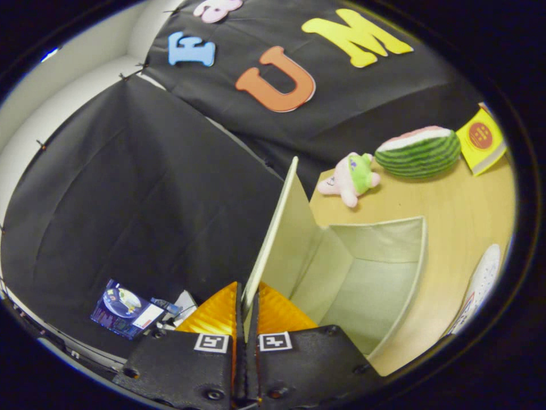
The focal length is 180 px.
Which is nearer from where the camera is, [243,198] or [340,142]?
[340,142]

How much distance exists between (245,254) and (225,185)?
42.5 centimetres

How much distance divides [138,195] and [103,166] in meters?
0.26

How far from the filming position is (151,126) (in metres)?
0.66

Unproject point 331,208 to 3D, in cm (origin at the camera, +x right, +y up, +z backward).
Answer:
(22.2, -1.3, -67.2)

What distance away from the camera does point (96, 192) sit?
539 mm

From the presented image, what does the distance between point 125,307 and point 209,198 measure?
2.523 ft

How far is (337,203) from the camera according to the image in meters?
0.66

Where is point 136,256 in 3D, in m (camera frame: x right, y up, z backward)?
(-0.635, -0.285, -0.655)

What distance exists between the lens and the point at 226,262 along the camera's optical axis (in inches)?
35.04

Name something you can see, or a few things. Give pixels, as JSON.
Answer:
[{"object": "wooden table", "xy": [465, 210]}, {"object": "white shoe", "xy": [482, 282]}, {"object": "open storage box", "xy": [385, 273]}, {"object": "lid", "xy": [280, 228]}]

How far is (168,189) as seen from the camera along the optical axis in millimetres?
729

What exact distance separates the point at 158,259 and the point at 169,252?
0.237 feet

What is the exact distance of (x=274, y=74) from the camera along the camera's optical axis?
0.54 meters

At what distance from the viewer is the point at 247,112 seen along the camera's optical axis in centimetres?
73.9

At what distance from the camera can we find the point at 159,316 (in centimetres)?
59.6

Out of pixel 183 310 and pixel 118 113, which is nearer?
pixel 118 113

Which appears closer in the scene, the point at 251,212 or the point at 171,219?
the point at 171,219
